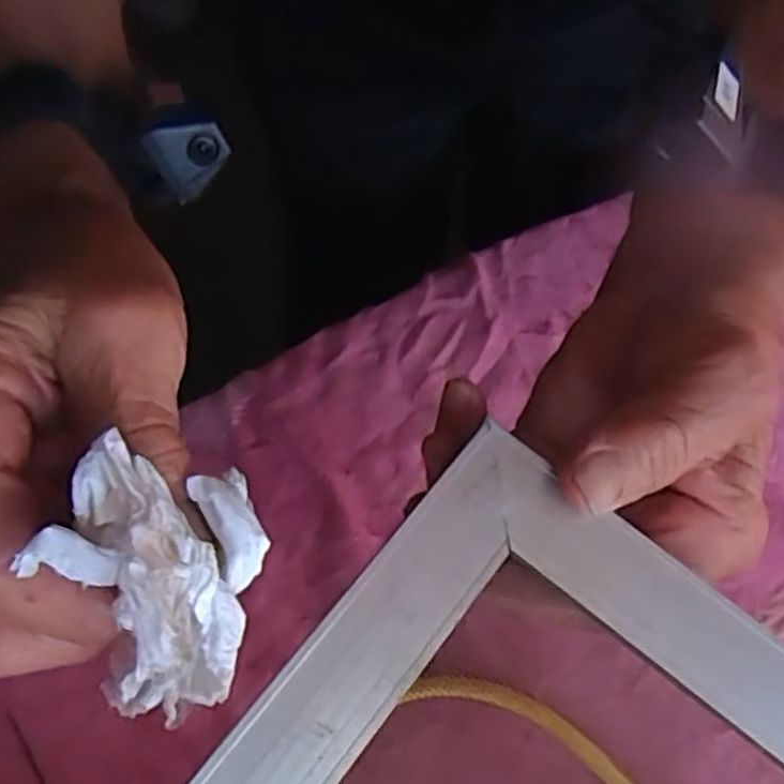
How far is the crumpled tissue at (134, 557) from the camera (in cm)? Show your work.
Opposite edges: (202, 474), (120, 715)
Real size ≈ 5.8 cm
Size in pixels = √((202 - 120)² + (715 - 474)²) = 255 px
Focal length ≈ 810 px
Depth = focal length × real size / size in pixels = 810 × 5.8 / 255 = 18.4 cm
